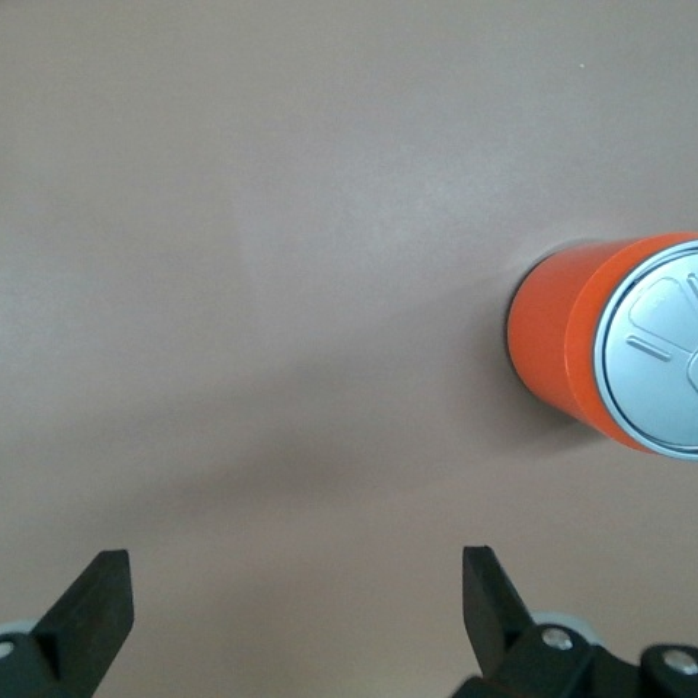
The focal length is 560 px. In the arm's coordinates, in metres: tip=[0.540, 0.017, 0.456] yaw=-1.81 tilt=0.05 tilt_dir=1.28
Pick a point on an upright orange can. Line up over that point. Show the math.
Upright orange can: at (659, 349)
Spot straight below the gripper: (342, 358)
Offset right in the picture ≈ 0.240 m
Offset up in the picture ≈ 0.029 m
Picture right, in the arm's axes = (cos(yaw), sin(yaw)) = (cos(-1.81), sin(-1.81)) = (-0.237, -0.972)
Picture up, in the arm's axes = (-sin(yaw), cos(yaw)) = (0.972, -0.237)
Move = offset right * picture right + offset up * picture up = 0.240 * (-0.237, -0.972) + 0.029 * (0.972, -0.237) = (-0.029, -0.240) m
Target = tip + move = (0.540, 0.017) + (-0.029, -0.240) = (0.511, -0.223) m
Length of the move = sqrt((-0.029)^2 + (-0.240)^2) = 0.242 m
Lined up before the move (within 0.02 m)? 0.242 >= 0.02, so no
